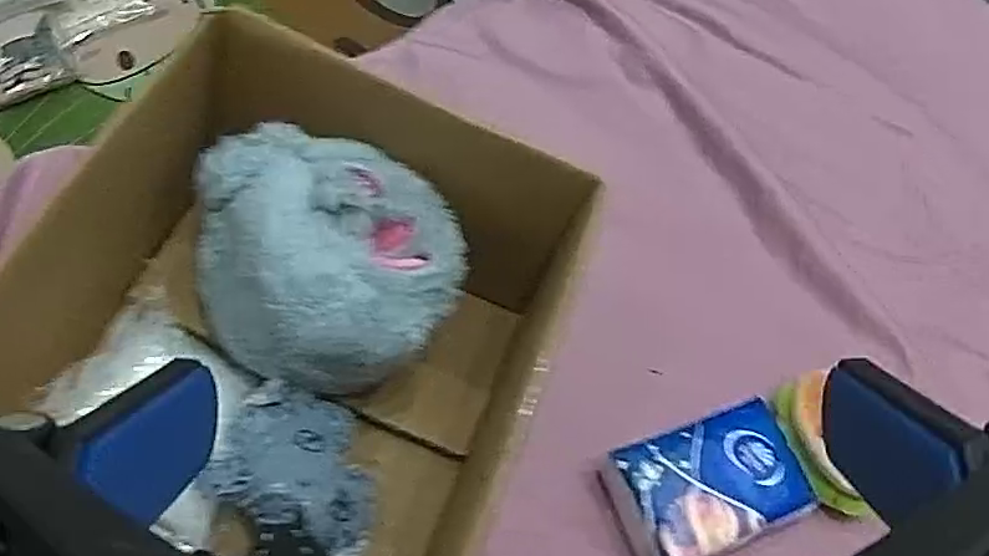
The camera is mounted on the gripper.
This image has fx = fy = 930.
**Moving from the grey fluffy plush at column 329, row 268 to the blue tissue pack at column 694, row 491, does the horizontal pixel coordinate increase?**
yes

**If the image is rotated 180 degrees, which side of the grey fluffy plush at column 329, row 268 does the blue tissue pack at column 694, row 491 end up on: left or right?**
left

